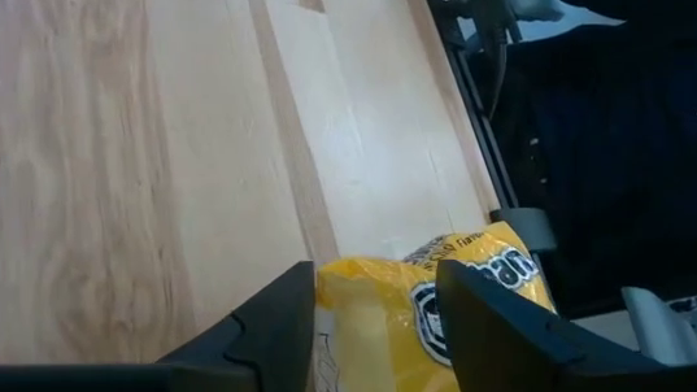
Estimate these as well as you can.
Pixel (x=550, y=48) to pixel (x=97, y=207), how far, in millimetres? Around 730 mm.
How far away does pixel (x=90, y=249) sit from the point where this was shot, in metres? 0.110 m or so.
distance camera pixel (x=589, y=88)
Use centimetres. The depth is 61.6 cm.
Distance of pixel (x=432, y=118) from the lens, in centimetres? Looks like 23.8 cm.
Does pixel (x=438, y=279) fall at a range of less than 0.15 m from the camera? yes
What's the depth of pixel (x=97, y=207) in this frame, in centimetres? It's roughly 11.5 cm from the lens.
